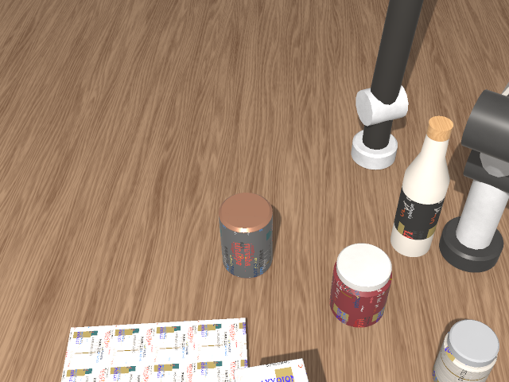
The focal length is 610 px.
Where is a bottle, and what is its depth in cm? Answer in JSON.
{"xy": [423, 192], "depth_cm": 80.8}
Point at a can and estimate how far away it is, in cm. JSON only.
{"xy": [246, 235], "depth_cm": 80.7}
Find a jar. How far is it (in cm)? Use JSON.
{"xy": [467, 353], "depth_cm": 68.5}
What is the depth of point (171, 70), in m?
1.253
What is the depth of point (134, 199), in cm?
99.7
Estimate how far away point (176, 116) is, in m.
1.146
